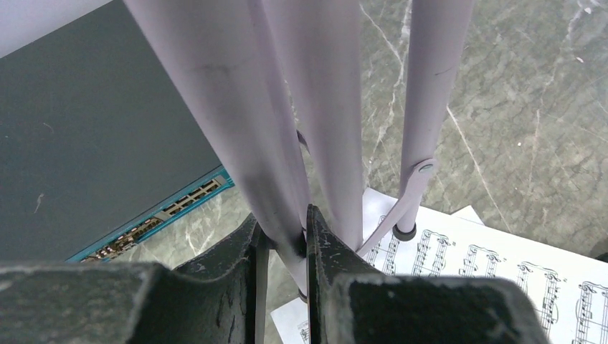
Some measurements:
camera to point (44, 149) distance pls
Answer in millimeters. 317 mm from the camera.
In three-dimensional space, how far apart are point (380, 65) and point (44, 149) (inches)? Approximately 14.7 in.
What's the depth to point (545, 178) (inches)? That's 11.5 in.
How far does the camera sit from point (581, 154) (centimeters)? The depth is 29.6 cm.
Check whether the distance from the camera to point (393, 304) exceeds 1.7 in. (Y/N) N
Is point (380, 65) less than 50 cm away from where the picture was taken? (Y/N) Y
